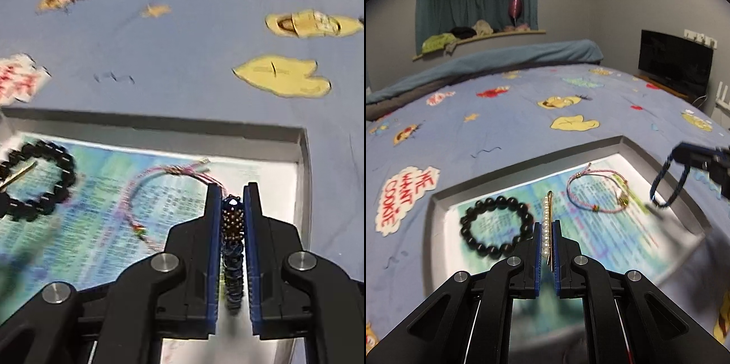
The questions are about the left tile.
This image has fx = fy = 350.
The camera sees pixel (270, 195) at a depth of 23 cm.
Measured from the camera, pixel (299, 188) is 22 cm away.
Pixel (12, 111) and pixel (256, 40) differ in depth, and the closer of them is pixel (12, 111).
